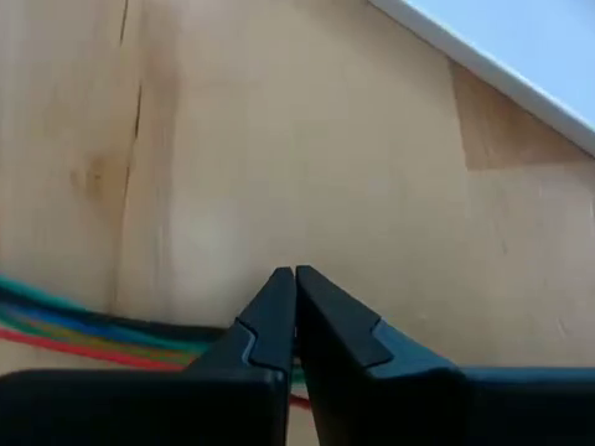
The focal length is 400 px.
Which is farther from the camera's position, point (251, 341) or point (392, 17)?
point (392, 17)

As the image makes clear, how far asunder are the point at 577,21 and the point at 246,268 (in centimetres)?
12.3

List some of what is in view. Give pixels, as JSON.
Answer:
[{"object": "cables", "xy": [22, 315]}]

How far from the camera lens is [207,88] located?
0.397 feet

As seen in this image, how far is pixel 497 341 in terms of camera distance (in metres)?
0.114

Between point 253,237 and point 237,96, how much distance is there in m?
0.044

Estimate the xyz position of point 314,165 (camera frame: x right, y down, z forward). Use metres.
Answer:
(0.005, -0.017, 0.119)

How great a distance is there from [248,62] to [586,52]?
0.330 feet

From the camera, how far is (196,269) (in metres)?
0.115

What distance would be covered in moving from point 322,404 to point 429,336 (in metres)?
0.048

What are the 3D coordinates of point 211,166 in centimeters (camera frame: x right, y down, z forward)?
(-2.6, -1.7, 11.9)

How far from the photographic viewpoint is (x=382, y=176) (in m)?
0.120

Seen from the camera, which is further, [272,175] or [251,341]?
[272,175]

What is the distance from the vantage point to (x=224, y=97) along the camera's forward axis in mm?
121

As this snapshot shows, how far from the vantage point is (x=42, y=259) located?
0.374ft

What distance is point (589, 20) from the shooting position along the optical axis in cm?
12.3

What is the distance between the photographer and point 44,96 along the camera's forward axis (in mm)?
120
